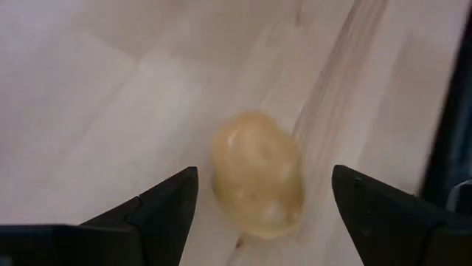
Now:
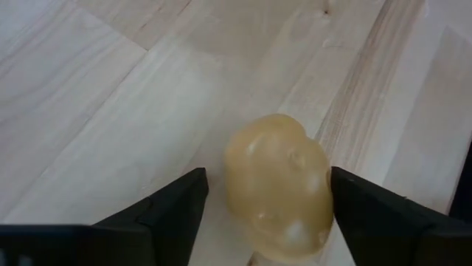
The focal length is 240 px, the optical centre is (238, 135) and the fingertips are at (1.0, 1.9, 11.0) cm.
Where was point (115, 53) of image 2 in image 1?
[110, 64]
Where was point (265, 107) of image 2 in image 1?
[246, 106]
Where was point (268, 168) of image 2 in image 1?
[245, 156]
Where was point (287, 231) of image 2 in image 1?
[266, 210]
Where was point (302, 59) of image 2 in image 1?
[279, 62]
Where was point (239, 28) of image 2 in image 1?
[220, 39]
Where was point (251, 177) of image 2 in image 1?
[232, 167]
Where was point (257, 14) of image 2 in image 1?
[236, 26]
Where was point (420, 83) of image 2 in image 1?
[385, 80]
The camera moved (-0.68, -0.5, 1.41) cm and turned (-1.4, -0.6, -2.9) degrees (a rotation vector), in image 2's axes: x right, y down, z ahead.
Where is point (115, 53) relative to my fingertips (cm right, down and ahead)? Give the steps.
In image 1: (110, 64)
Lens distortion: small
With the camera's turn undone = (110, 64) rotated by (1.4, 0.6, 2.9) degrees = (116, 52)
Parallax in x = 116 - 115 = 1 px, too small to triangulate
Estimated depth ~ 10.8 cm
Right of the camera = (x - centre x) * depth / focal length = (115 - 238) * 10.8 / 240 = -5.5 cm
Down from the camera = (y - centre y) * depth / focal length = (53 - 135) * 10.8 / 240 = -3.7 cm
Offset = (right, down, depth) - fingertips = (-5.5, -3.7, 10.8) - (1.0, 1.9, 11.0) = (-6.5, -5.6, -0.2) cm
Between the fingers? no
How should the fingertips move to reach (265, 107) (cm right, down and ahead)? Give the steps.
In image 1: (246, 106)
Lens distortion: small
With the camera's turn undone = (246, 106) rotated by (1.4, 0.6, 2.9) degrees = (250, 101)
Parallax in x = 250 - 265 = -15 px
Pixels from centre = 250 - 238 = 12 px
Depth = (focal length * move right - pixels from centre * move ahead) / parallax = (240 * (-0.68) - 12 * 1.41) / (-15) = (-163.2 - 16.92) / (-15) = -180.12 / (-15) = 12.0 cm
Right of the camera = (x - centre x) * depth / focal length = (265 - 238) * 12.0 / 240 = 1.4 cm
Down from the camera = (y - centre y) * depth / focal length = (107 - 135) * 12.0 / 240 = -1.4 cm
Offset = (right, down, depth) - fingertips = (1.4, -1.4, 12.0) - (1.0, 1.9, 11.0) = (0.4, -3.3, 1.0) cm
Between the fingers? no
